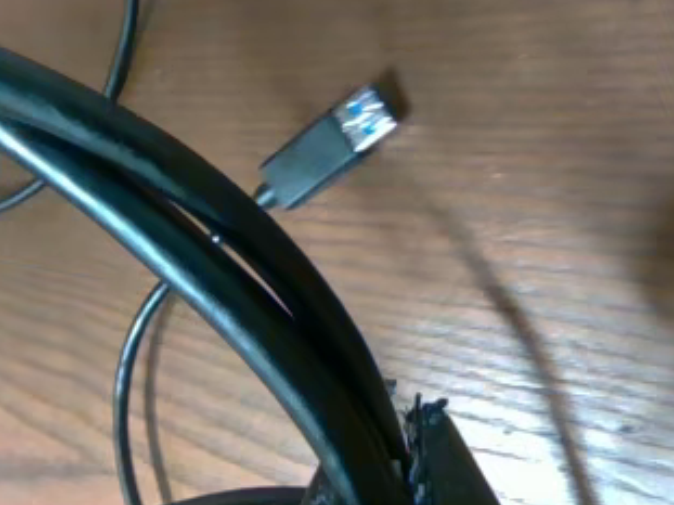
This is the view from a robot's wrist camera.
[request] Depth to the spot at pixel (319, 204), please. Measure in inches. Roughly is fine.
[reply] It's about 7in away.
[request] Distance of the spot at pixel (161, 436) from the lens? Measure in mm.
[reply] I'd estimate 217mm.
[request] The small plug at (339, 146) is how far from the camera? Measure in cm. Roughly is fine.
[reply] About 18cm.
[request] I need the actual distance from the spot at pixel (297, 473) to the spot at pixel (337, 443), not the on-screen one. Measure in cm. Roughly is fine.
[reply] ~12cm
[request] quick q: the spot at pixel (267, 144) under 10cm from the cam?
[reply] no
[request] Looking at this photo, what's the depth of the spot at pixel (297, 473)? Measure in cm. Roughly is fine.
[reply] 19cm.
